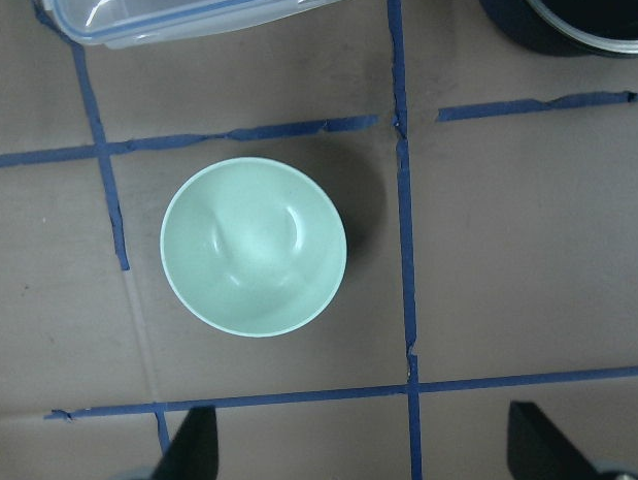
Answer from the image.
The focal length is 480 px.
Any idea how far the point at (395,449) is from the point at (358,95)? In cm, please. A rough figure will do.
33 cm
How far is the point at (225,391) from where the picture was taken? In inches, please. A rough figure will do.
17 in
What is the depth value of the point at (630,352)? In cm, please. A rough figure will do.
41 cm
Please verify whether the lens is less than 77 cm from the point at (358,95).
yes
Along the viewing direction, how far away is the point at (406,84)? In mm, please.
358 mm
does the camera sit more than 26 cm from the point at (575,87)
yes
